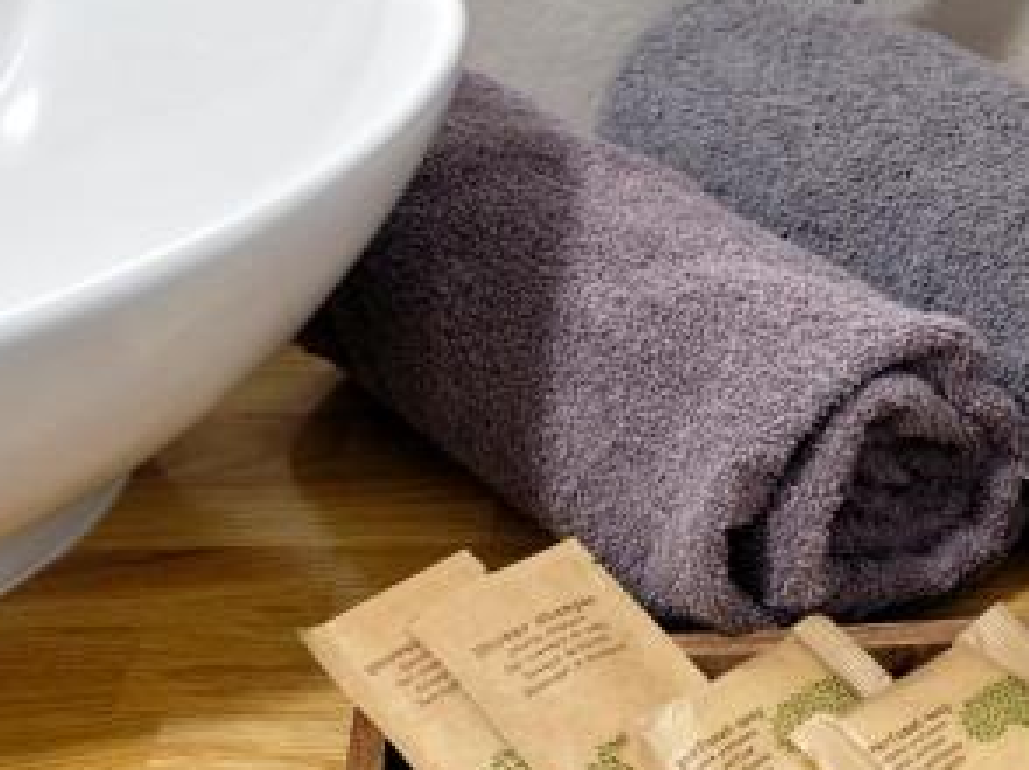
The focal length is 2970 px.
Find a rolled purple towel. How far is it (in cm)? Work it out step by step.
Position in the image: (673, 383)
Edge pixels: (379, 236), (1009, 544)
Size in the image = √((1009 − 379)² + (544 − 236)²) = 701 px
Real size ≈ 18.4 cm
Depth = focal length × real size / size in the image = 2970 × 18.4 / 701 = 78.0 cm
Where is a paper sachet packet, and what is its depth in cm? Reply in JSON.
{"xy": [964, 733], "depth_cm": 72.4}
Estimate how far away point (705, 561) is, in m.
0.74
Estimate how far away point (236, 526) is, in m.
0.85
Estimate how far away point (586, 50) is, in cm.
98.8
